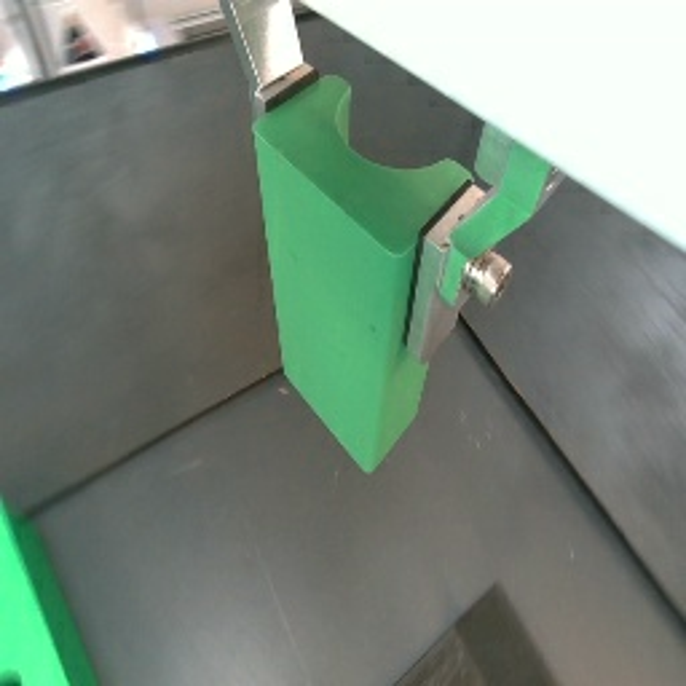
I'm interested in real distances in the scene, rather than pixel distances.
the point at 196,71 to the point at 649,333 straight line: 39.0 cm.
lens-to-point at 574,408 distance: 35.3 cm.
camera proximity the point at 172,258 vs the point at 357,22: The point at 357,22.
the point at 649,333 camera depth: 33.0 cm.
the point at 196,71 depth estimate: 32.5 cm.
the point at 191,518 distance from viewpoint: 32.2 cm.
the point at 172,258 to the point at 191,518 straight line: 15.4 cm.
